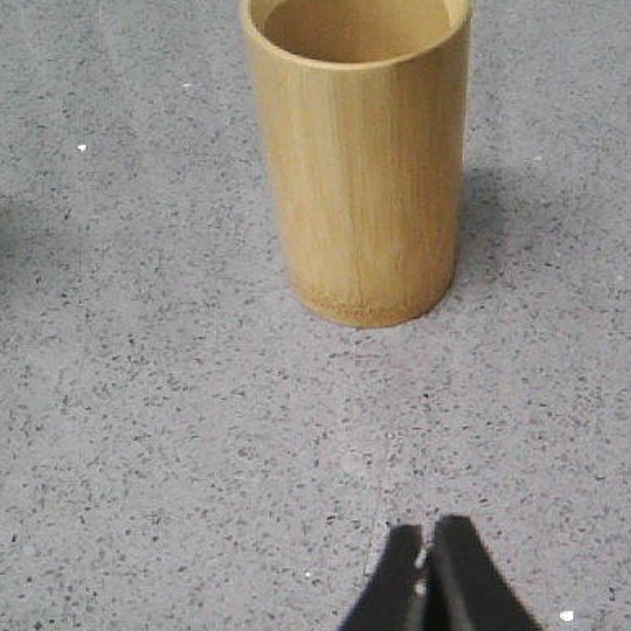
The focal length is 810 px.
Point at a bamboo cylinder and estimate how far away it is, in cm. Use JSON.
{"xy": [359, 65], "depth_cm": 26.1}
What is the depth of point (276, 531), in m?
0.298
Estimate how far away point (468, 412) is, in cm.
33.3
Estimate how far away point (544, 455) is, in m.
0.321
